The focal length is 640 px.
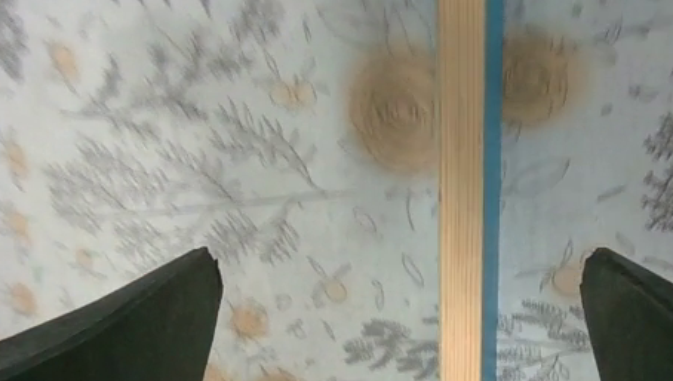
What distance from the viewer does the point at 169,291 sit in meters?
0.123

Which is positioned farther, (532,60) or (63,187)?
(63,187)

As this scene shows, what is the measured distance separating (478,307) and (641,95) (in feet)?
0.296

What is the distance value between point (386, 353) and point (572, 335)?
7.2 cm

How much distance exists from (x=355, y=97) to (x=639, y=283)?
12.9 centimetres

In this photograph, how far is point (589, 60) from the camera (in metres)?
0.181

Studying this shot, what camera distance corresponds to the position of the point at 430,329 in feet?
0.769

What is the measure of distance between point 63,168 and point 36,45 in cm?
5.4

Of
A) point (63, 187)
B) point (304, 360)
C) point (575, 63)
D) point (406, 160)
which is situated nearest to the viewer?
point (575, 63)

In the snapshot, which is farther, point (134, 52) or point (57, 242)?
point (57, 242)

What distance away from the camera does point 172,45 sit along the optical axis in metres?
0.249

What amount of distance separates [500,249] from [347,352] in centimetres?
8.0

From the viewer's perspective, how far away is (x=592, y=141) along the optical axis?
0.187 m

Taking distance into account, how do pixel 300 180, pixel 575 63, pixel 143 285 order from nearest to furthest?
pixel 143 285 → pixel 575 63 → pixel 300 180

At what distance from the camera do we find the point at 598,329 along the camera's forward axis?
0.134 m

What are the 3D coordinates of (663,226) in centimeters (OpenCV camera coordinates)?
(9.9, 1.1, 18.5)

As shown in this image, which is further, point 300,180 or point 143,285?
point 300,180

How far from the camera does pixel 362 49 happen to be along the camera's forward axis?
213 millimetres

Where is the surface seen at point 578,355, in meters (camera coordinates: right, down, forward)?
(0.082, 0.056, 0.210)

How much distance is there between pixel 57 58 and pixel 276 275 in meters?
0.130

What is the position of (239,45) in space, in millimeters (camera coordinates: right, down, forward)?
(-34, -52, 235)

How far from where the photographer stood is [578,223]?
0.197 m

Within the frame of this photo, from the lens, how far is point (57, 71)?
282mm
